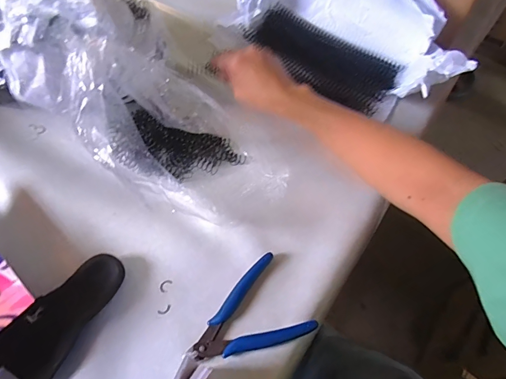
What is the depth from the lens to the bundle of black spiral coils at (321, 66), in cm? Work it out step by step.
Opposite edges: (251, 24), (392, 98)
Actual span parallel to the image plane: about 25.3 cm
Span in pixels = sqrt((392 - 251)^2 + (98 - 24)^2) = 159 px
Focal length: about 350 px
Depth = focal length * actual span / span in pixels = 350 * 25.3 / 159 = 55.7 cm
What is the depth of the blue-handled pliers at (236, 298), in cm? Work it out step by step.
Opposite edges: (188, 352), (318, 323)
Actual span parallel to the image plane: about 13.1 cm
Span in pixels = sqrt((318 - 188)^2 + (352 - 323)^2) = 133 px
Depth = focal length * actual span / span in pixels = 350 * 13.1 / 133 = 34.5 cm
